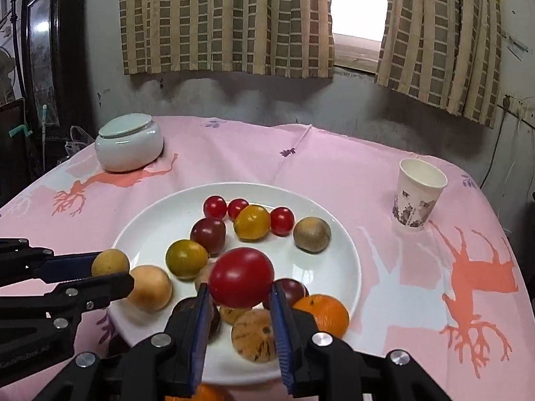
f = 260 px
Sliding the speckled tan fruit at [253, 335] over to the orange-yellow tomato at [252, 223] would move it in the image in this vertical direction: up.
toward the speckled tan fruit at [253, 335], the camera-relative depth direction for the brownish round fruit at [312, 234]: closer
Left/right direction to push the brownish round fruit at [312, 234] to the yellow-green tomato at [187, 259]: left.
Horizontally in the image, the white lidded bowl at [128, 148] is, relative to the speckled tan fruit at [253, 335], to the left.
Pushing the pale orange fruit at [150, 287] to the white lidded bowl at [128, 148] moves it, in depth from the camera, farther
Compared with the paper cup, the white lidded bowl at [128, 148] is, in distance from the camera, farther.
If the robot picked up the pale orange fruit at [150, 287], it would carry it to the brownish round fruit at [312, 234] by moving it to the right in the frame.
In this shot, the vertical image direction of the speckled tan fruit at [253, 335] with respect to the white lidded bowl at [128, 148] is down.
